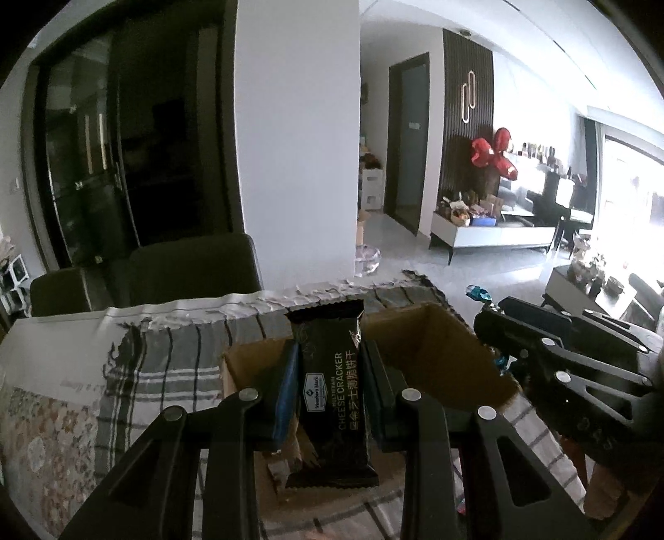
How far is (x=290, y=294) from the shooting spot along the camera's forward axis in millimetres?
539

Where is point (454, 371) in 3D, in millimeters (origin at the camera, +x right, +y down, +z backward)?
(139, 99, -248)

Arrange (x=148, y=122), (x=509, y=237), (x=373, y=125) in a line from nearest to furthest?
(x=148, y=122) → (x=509, y=237) → (x=373, y=125)

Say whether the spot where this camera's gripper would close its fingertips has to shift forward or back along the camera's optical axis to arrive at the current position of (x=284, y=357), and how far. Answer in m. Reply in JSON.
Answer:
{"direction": "back", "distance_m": 0.026}

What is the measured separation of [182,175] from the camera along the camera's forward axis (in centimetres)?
113.5

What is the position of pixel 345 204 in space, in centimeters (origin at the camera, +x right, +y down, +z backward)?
(8.8, -40.2, -128.5)

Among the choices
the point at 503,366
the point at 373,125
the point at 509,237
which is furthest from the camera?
the point at 373,125

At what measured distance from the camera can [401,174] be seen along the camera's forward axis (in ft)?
9.584

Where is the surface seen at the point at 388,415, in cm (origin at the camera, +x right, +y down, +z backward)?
(1.9, 4.3, -7.3)

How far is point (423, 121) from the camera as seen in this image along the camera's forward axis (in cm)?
219.3

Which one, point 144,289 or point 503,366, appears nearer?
point 503,366

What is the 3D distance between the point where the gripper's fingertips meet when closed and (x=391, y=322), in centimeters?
14.4

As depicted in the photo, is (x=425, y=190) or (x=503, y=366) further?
(x=425, y=190)

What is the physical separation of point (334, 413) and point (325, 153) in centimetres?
121.7

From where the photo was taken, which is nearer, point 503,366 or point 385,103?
point 503,366

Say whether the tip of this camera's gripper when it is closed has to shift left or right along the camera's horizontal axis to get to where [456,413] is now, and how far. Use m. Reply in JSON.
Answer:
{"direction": "right", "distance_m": 0.044}

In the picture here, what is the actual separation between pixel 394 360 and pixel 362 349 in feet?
0.689

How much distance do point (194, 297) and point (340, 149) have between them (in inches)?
37.83

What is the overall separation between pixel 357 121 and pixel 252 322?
1078 millimetres

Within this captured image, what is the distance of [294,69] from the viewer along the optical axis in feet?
2.788

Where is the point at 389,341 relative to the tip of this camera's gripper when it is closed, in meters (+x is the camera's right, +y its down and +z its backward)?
(0.066, 0.030, -0.141)

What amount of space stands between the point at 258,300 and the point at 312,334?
1.380 feet

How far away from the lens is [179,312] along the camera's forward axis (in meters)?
0.474

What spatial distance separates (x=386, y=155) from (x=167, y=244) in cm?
315.9

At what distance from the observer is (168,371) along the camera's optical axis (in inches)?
13.67

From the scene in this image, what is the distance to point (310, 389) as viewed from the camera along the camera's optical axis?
0.105 m

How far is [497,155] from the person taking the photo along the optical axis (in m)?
1.849
